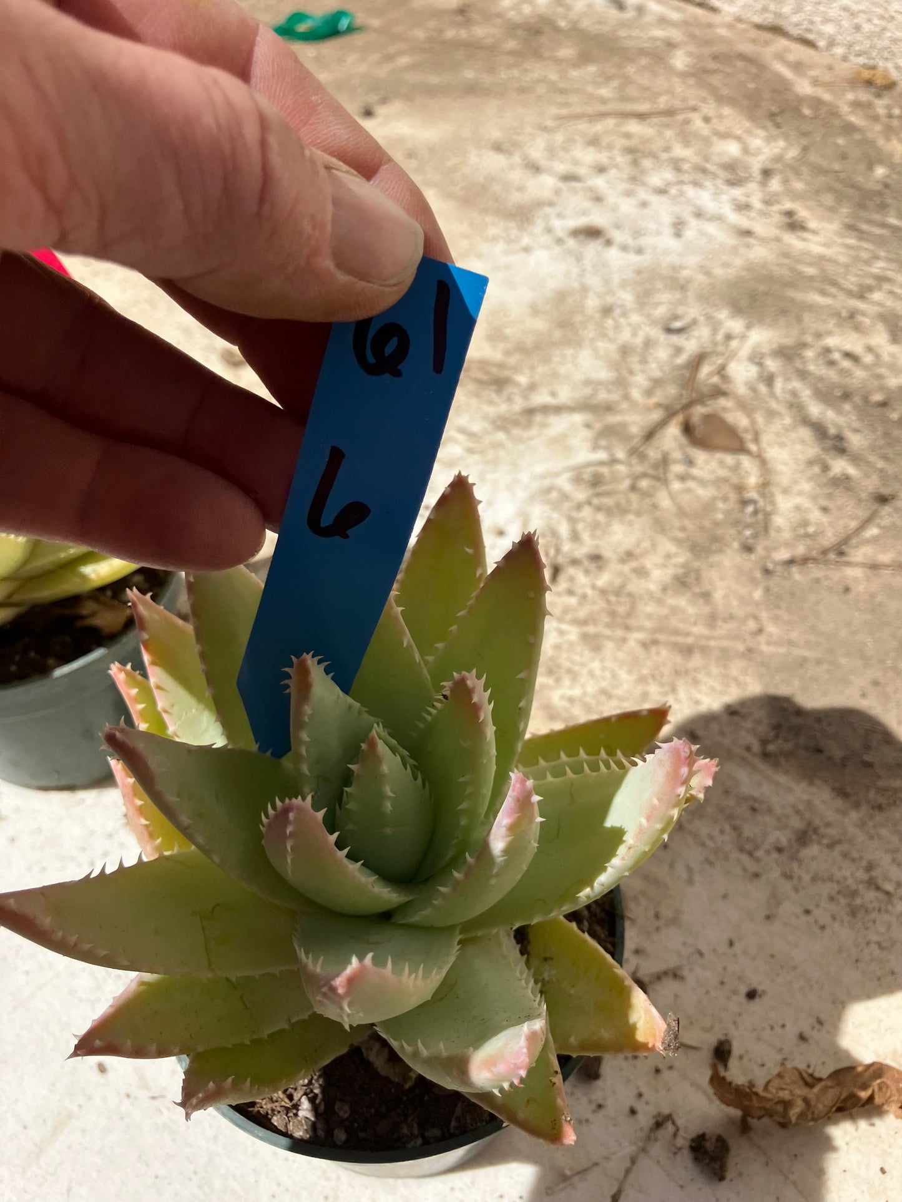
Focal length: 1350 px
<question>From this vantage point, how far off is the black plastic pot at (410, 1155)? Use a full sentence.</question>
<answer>From where the picture was taken, the black plastic pot at (410, 1155) is about 10.1 inches away.</answer>
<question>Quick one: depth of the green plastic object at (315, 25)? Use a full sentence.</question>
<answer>Measured from the camera, the green plastic object at (315, 25) is 24.0 inches away.</answer>
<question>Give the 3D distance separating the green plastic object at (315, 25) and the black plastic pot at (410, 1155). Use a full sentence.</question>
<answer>From the green plastic object at (315, 25) to the black plastic pot at (410, 1155) it is 20.1 inches.</answer>
